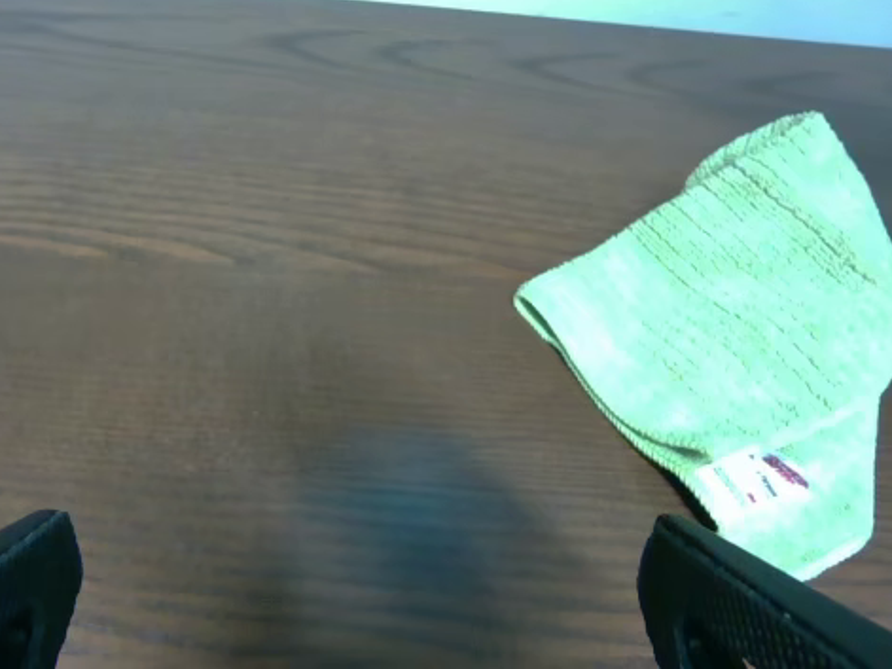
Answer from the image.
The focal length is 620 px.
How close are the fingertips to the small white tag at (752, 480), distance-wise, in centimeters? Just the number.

21.7

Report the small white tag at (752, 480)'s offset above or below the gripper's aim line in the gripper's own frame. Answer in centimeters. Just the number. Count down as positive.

8.8

